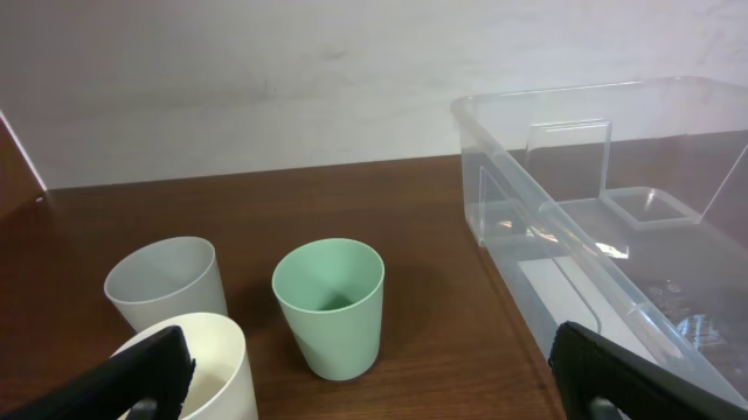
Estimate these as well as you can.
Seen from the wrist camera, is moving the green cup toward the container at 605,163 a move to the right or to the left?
right
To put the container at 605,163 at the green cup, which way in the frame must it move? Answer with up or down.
down
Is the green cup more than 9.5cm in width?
no
